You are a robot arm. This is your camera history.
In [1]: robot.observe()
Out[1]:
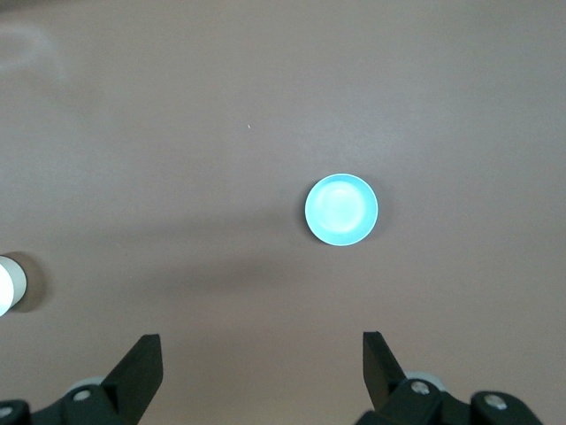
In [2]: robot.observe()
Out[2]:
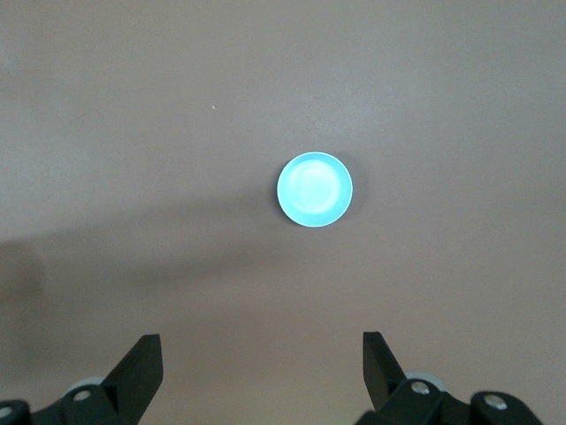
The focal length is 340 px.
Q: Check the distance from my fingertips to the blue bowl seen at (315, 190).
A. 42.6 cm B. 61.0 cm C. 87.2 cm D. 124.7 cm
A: A. 42.6 cm
